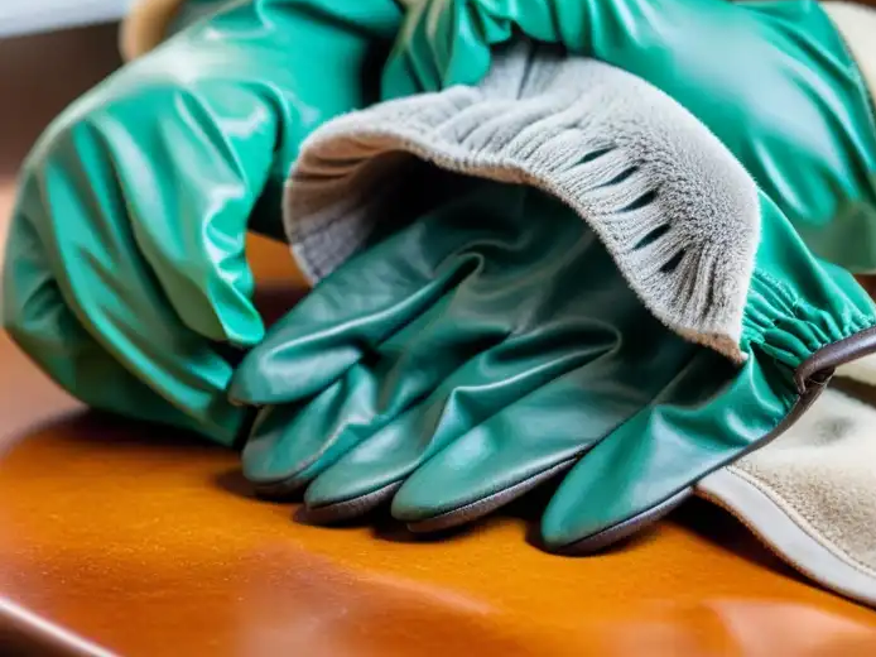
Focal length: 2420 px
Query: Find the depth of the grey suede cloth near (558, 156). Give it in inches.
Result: Around 25.2 in
